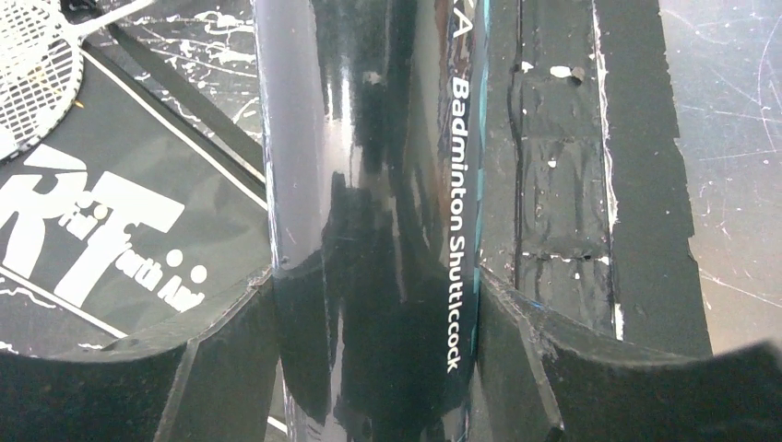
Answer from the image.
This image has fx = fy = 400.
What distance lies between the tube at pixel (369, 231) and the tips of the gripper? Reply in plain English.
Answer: The gap is 5.6 cm.
